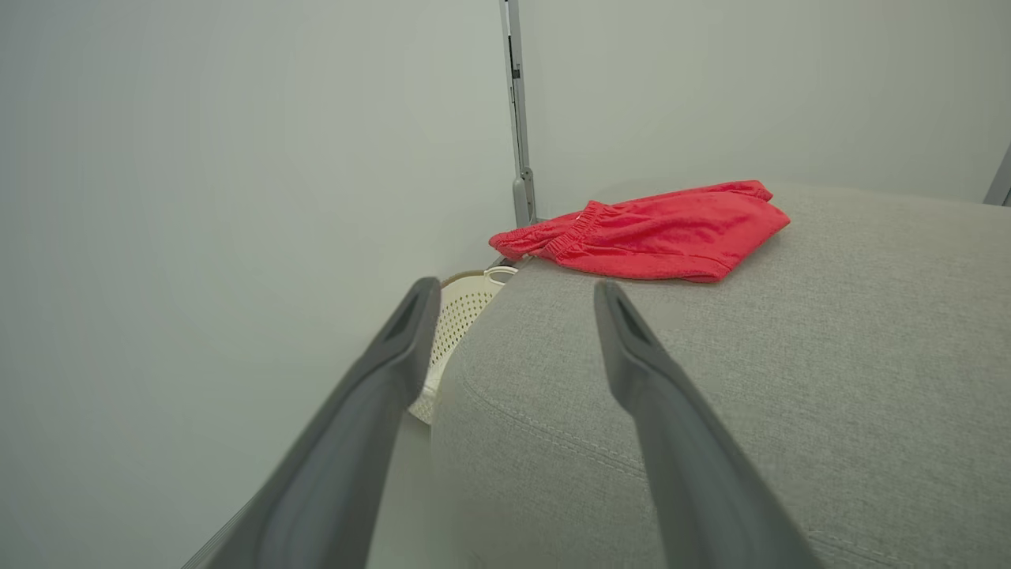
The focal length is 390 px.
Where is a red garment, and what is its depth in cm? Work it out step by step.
Location: (656, 233)
Edges: (514, 260), (788, 223)
Span in the image = sqrt((788 - 514)^2 + (260 - 223)^2) = 276 px
Real span: about 27.6 cm
Depth = focal length * real span / span in the image = 390 * 27.6 / 276 = 39.0 cm
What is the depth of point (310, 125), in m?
0.494
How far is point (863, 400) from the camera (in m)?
0.231
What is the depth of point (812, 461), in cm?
21.6
